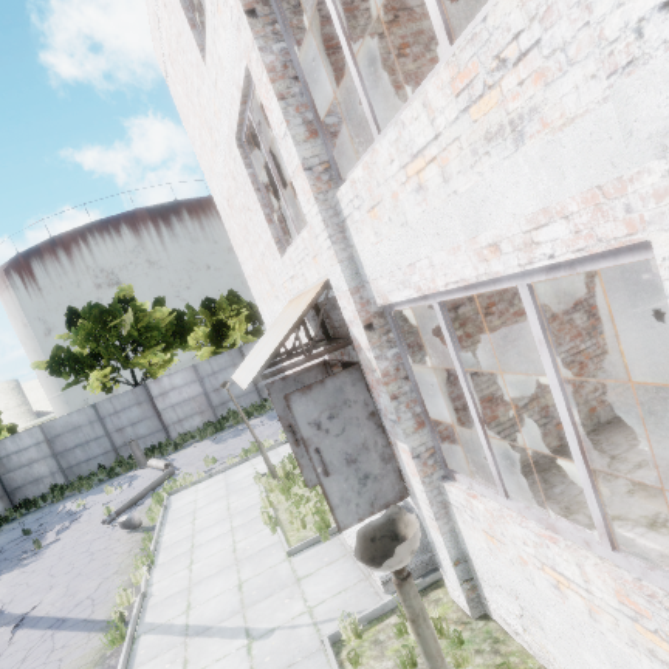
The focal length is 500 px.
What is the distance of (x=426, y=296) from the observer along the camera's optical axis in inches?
181

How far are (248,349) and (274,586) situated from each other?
74.6ft

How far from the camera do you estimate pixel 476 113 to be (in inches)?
114

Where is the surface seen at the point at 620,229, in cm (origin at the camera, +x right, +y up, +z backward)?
(131, 47, -224)

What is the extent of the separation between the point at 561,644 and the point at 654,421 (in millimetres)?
3671

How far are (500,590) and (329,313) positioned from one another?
4423 mm

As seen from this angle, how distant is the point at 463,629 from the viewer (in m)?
5.82

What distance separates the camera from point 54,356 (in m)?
29.0

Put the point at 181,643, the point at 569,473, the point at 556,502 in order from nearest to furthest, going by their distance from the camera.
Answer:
the point at 556,502 → the point at 569,473 → the point at 181,643

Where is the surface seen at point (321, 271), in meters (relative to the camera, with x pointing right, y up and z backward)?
(-0.17, 0.87, -7.19)

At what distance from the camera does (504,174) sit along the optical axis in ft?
9.35

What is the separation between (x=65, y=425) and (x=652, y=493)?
2972 cm

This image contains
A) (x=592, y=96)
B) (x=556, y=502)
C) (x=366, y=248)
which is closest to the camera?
(x=592, y=96)

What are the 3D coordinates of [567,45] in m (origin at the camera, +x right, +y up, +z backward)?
(1.01, 1.24, -2.19)

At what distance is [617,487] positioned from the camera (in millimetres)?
5427

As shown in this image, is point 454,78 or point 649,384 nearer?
point 454,78

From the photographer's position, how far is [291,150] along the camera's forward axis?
224 inches

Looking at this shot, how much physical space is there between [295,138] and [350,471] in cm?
441

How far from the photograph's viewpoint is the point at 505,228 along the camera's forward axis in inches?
118

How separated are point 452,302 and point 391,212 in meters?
2.57

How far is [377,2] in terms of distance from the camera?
6.48 metres

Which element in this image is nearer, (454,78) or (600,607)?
(454,78)
